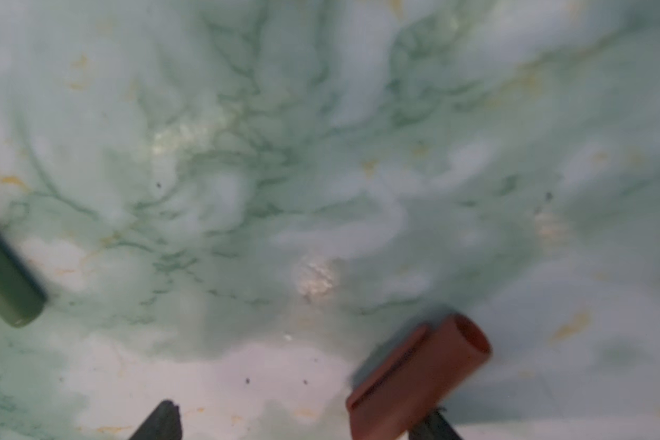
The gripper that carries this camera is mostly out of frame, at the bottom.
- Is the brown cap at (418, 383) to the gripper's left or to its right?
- Right.
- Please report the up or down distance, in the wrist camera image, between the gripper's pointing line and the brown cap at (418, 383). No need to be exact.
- Up: 2 centimetres.
